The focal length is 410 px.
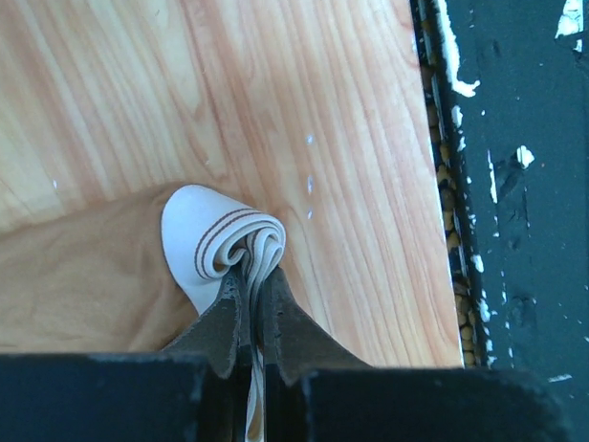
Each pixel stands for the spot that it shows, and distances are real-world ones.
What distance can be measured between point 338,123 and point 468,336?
0.11m

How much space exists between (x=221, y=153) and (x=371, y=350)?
0.11 m

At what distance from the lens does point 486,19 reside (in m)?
0.13

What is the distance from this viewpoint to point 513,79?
0.14m

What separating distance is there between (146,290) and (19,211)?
0.198ft

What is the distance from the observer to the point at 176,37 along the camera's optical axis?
13.2 cm

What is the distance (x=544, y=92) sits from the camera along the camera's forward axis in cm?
14.0

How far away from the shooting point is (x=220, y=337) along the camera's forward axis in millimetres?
83

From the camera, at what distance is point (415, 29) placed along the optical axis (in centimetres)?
13.3

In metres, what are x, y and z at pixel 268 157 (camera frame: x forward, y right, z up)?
(0.148, -0.010, 0.023)

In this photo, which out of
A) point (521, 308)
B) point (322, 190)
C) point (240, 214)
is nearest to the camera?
point (240, 214)

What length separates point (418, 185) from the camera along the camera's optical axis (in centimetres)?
15.2

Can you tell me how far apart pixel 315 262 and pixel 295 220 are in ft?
0.06

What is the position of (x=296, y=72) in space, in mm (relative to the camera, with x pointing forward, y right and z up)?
(137, 0, 49)

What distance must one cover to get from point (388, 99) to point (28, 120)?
128 millimetres

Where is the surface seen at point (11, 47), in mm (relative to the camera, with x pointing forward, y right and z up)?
(133, -96, 59)

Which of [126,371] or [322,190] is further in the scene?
[322,190]

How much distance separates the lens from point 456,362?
0.18 metres

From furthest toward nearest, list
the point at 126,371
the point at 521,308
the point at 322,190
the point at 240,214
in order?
the point at 521,308 → the point at 322,190 → the point at 240,214 → the point at 126,371

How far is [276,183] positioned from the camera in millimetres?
152

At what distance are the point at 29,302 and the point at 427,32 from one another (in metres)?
0.18

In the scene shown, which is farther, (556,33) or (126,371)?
(556,33)
